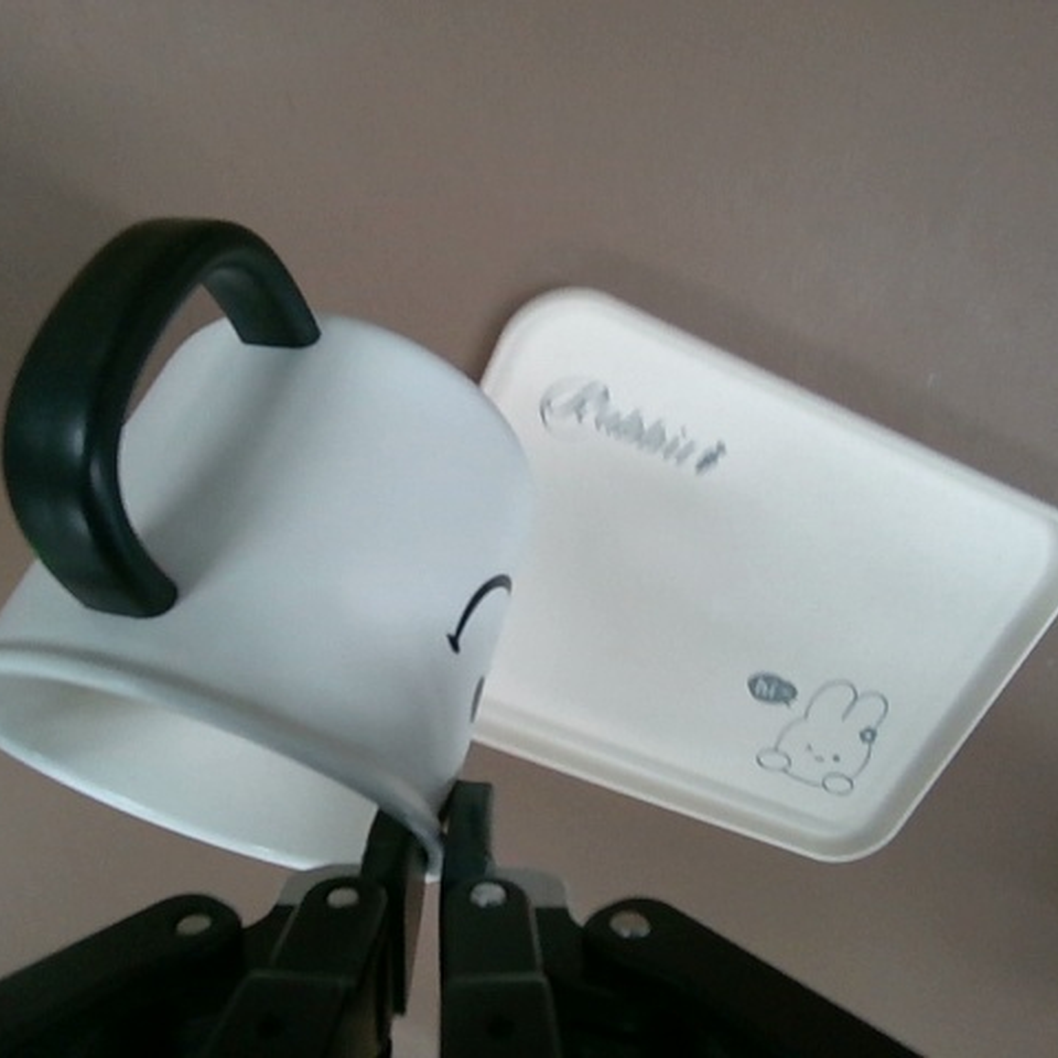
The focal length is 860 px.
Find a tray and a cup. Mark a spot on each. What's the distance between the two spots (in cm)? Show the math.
Tray: at (779, 605), depth ~ 41.9 cm
Cup: at (245, 638), depth ~ 12.5 cm
Difference across the image ~ 17.9 cm
Depth difference = 41.9 - 12.5 = 29.4 cm
Straight-line distance = sqrt(difference across the image**2 + depth difference**2) = sqrt(17.9**2 + 29.4**2) = 34.4 cm
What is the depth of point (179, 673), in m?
0.12
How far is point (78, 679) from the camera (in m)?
0.12
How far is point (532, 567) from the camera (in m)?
0.41
